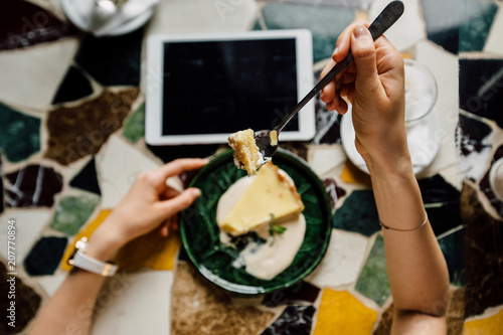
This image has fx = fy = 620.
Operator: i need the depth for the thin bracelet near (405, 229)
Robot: 75.6 centimetres.
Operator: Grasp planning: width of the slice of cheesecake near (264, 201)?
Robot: 6.2 centimetres.
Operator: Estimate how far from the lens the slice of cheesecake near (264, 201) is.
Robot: 85.4 centimetres.
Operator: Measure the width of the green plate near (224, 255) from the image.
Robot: 21.1 centimetres.
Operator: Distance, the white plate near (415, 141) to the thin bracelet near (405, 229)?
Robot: 14.0 centimetres.
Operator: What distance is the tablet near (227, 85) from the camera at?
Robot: 88.9 centimetres.
